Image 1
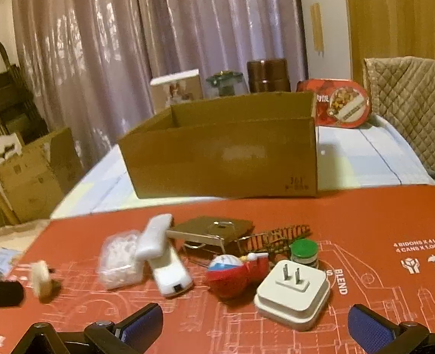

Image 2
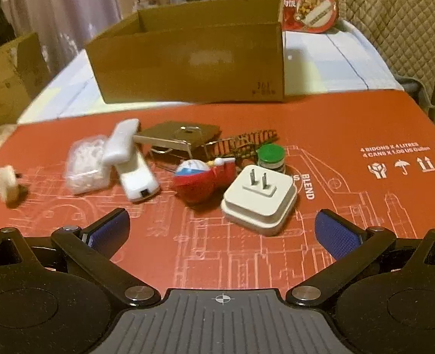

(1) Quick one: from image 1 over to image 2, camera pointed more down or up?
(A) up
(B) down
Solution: B
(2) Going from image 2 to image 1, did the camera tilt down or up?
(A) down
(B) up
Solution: B
